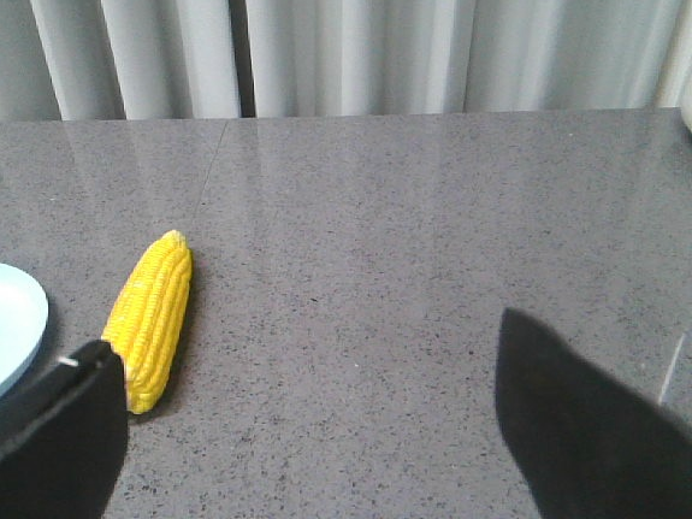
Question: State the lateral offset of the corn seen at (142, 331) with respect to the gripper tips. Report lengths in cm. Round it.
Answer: 11 left

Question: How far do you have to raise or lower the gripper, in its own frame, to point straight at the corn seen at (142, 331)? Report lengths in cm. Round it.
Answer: 14 down

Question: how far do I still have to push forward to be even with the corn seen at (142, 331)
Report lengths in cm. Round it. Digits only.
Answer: 24

